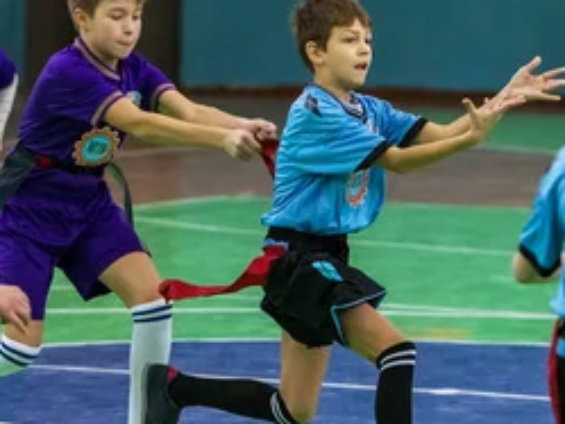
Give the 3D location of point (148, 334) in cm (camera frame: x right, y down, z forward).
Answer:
(-48, 44, 1491)

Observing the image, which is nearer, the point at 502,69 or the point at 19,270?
the point at 19,270

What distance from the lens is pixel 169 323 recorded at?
1497 centimetres

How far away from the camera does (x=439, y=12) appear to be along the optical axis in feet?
154

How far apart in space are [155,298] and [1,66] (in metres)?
4.67

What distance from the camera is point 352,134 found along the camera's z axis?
13.5 meters

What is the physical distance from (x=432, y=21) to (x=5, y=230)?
3221 centimetres

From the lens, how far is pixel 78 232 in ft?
49.1

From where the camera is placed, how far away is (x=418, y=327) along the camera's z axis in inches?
829

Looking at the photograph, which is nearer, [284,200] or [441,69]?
[284,200]

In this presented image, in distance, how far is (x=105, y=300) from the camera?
894 inches

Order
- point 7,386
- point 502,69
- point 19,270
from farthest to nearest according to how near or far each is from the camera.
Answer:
point 502,69 > point 7,386 > point 19,270

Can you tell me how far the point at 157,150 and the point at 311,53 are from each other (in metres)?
23.5

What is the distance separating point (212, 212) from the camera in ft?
96.9

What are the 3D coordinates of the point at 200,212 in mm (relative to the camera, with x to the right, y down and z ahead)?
(-576, 0, 29507)

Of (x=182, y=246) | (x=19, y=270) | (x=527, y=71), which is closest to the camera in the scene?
(x=527, y=71)

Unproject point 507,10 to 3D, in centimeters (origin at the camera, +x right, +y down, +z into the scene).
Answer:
(248, -223, 4619)

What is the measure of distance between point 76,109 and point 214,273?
31.2 ft

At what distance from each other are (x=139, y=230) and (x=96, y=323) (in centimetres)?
629

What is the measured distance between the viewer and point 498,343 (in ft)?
66.4

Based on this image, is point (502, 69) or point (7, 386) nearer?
point (7, 386)

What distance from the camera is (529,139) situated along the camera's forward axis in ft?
130

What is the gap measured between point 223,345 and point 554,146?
18.7 m
